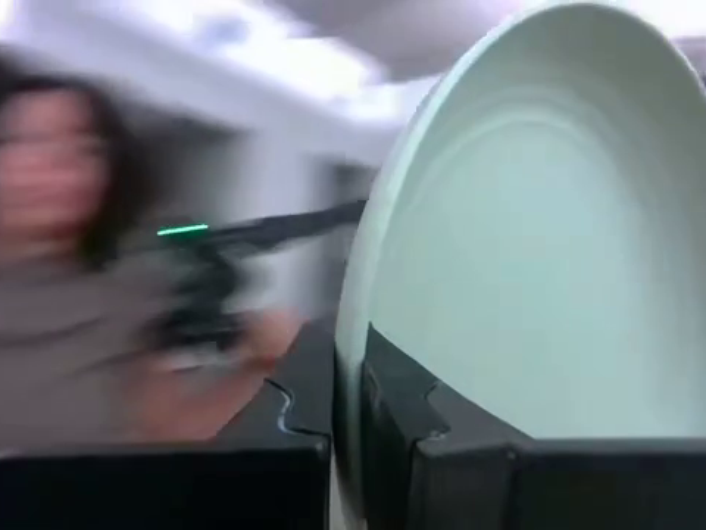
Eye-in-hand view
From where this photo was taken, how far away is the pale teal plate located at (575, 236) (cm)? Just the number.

17.3

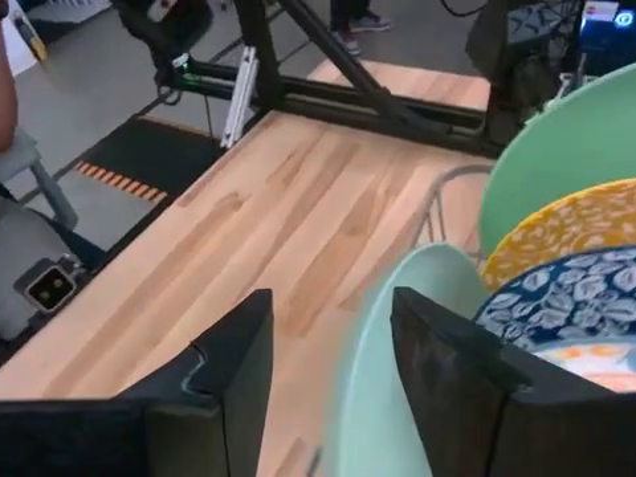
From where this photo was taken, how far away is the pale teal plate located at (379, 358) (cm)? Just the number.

20.9

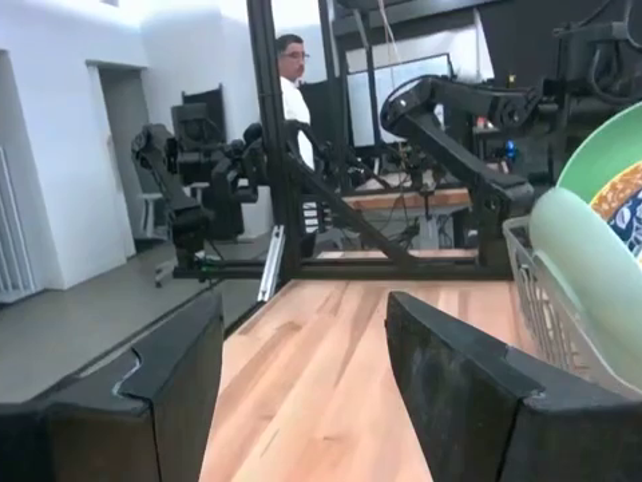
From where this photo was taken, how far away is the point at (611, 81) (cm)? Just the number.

57.1

